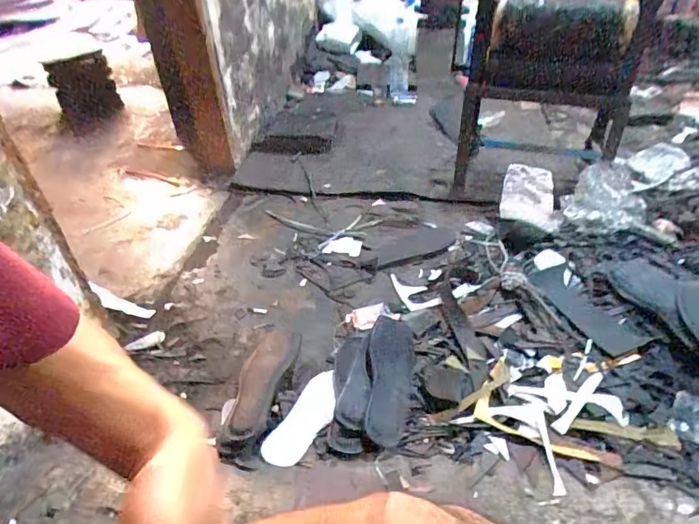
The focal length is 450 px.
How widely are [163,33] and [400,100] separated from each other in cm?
94.6

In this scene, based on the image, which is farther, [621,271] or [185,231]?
[185,231]

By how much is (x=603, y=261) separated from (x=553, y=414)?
445 mm

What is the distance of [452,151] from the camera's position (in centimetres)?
142.2

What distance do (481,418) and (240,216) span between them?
2.851ft

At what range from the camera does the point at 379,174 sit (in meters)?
1.49

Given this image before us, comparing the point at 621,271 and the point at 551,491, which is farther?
the point at 621,271

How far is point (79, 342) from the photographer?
1.094 ft

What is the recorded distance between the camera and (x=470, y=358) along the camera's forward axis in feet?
2.70

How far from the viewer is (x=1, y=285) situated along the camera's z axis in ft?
0.89

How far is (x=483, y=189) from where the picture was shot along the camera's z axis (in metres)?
1.28

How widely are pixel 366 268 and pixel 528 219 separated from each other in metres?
0.45

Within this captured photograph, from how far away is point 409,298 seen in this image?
38.93 inches

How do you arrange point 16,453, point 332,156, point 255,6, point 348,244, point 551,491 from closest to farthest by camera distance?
point 551,491 → point 16,453 → point 348,244 → point 332,156 → point 255,6

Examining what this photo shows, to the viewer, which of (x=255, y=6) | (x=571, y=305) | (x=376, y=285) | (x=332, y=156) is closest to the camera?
(x=571, y=305)

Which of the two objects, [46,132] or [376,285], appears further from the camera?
[46,132]

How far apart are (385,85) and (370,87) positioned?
168 mm

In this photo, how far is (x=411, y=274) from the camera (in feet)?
3.45

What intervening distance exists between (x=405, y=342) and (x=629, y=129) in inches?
51.93

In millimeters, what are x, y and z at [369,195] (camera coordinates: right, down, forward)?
(63, -200, 1342)

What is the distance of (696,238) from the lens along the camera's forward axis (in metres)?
1.02

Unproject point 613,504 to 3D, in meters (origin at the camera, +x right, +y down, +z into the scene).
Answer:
(0.352, 0.323, 0.578)

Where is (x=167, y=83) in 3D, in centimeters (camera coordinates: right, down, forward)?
(-70.5, -69.4, 178.5)
